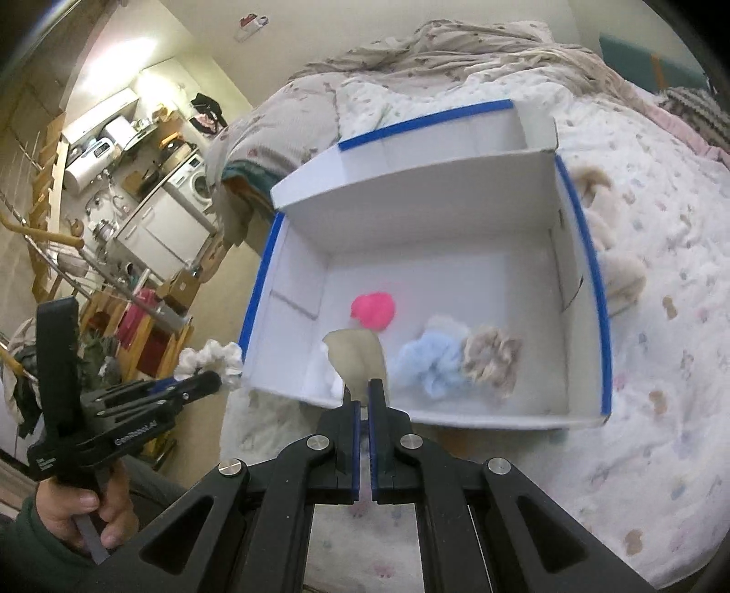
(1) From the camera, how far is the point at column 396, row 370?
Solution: 25.9 centimeters.
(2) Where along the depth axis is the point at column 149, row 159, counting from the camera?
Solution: 206.6 centimeters.
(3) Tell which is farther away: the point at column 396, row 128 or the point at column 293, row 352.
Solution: The point at column 396, row 128.
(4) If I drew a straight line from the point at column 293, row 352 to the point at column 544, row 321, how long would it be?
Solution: 30.2 centimeters.
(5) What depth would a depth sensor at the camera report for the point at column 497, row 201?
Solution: 26.0 centimeters.
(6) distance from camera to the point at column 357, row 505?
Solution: 24.8 centimeters.
